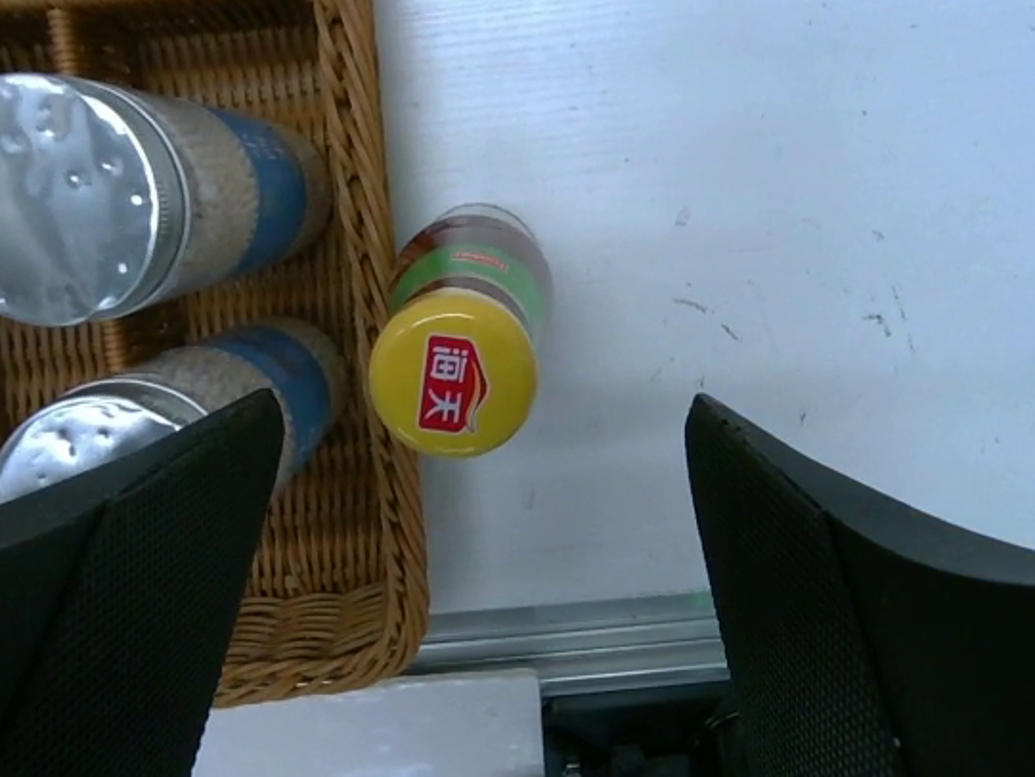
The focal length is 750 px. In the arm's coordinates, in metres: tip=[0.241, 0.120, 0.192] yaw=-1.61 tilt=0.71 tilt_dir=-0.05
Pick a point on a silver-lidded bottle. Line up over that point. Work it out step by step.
Silver-lidded bottle: pixel (77, 201)
Where the gripper would land: (481, 412)
Offset right in the image ≈ -0.091 m
Offset up in the image ≈ 0.040 m
Image right, in the arm's axes = (cos(yaw), sin(yaw)) = (cos(-1.61), sin(-1.61)) = (-0.039, -0.999)
Image up, in the arm's axes = (-sin(yaw), cos(yaw)) = (0.999, -0.039)
Move = offset right × image right + offset up × image up = -0.091 × (-0.039, -0.999) + 0.040 × (0.999, -0.039) = (0.044, 0.089) m
Goal = tip + move = (0.241, 0.120) + (0.044, 0.089) = (0.285, 0.209) m
Distance to move = √(0.044² + 0.089²) = 0.099 m
Lined up already (within 0.02 m)? 0.099 ≥ 0.02, so no
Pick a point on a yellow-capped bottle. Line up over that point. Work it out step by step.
Yellow-capped bottle: pixel (456, 364)
Where the gripper would land: (481, 412)
Offset right in the image ≈ -0.004 m
Offset up in the image ≈ 0.010 m
Image right, in the arm's axes = (cos(yaw), sin(yaw)) = (cos(-1.61), sin(-1.61)) = (-0.039, -0.999)
Image up, in the arm's axes = (-sin(yaw), cos(yaw)) = (0.999, -0.039)
Move = offset right × image right + offset up × image up = -0.004 × (-0.039, -0.999) + 0.010 × (0.999, -0.039) = (0.010, 0.004) m
Goal = tip + move = (0.241, 0.120) + (0.010, 0.004) = (0.251, 0.124) m
Distance to move = √(0.010² + 0.004²) = 0.011 m
Lined up already (within 0.02 m)? 0.011 < 0.02, so yes
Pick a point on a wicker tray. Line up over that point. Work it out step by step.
Wicker tray: pixel (192, 22)
Where the gripper would land: (481, 412)
Offset right in the image ≈ -0.116 m
Offset up in the image ≈ 0.107 m
Image right, in the arm's axes = (cos(yaw), sin(yaw)) = (cos(-1.61), sin(-1.61)) = (-0.039, -0.999)
Image up, in the arm's axes = (-sin(yaw), cos(yaw)) = (0.999, -0.039)
Move = offset right × image right + offset up × image up = -0.116 × (-0.039, -0.999) + 0.107 × (0.999, -0.039) = (0.111, 0.112) m
Goal = tip + move = (0.241, 0.120) + (0.111, 0.112) = (0.352, 0.232) m
Distance to move = √(0.111² + 0.112²) = 0.158 m
Lined up already (within 0.02 m)? 0.158 ≥ 0.02, so no
